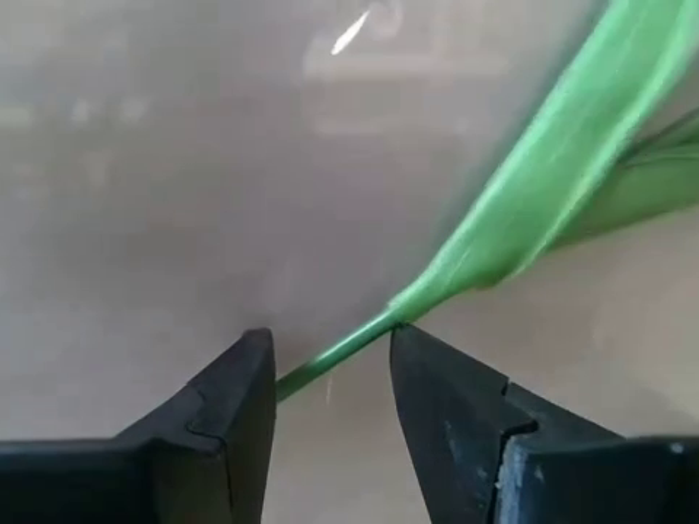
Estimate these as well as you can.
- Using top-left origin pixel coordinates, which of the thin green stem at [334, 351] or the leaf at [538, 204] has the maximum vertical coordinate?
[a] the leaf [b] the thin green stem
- [b] the thin green stem
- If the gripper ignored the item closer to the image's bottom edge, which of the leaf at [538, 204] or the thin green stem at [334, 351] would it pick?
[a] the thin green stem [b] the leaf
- [b] the leaf
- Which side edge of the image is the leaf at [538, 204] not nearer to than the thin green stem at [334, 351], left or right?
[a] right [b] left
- [b] left
